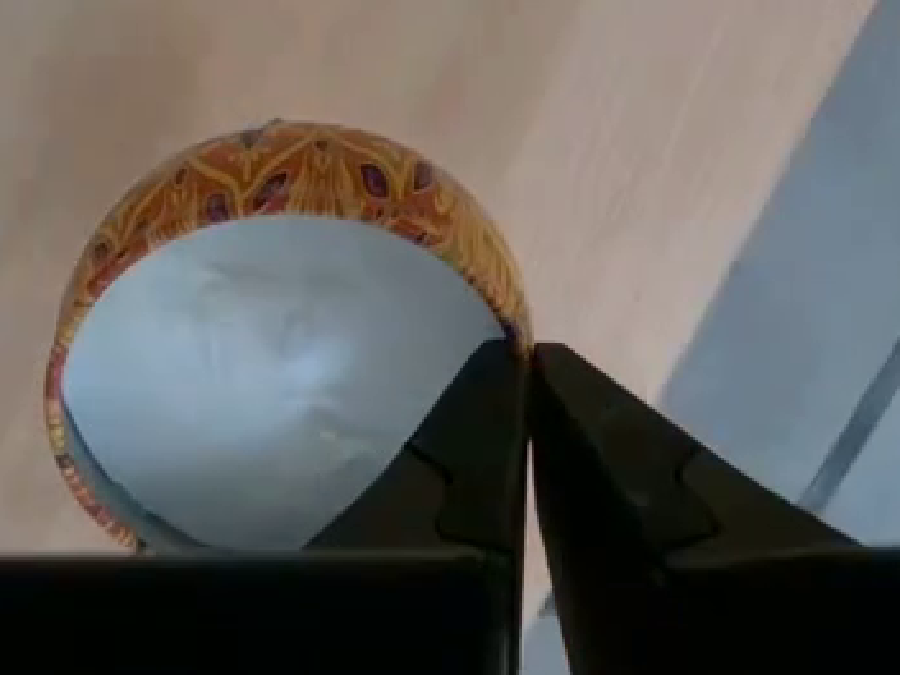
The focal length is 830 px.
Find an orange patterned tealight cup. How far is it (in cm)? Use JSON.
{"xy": [292, 290], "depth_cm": 10.8}
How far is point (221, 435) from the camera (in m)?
0.113
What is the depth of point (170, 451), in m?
0.111
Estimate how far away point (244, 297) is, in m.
0.108
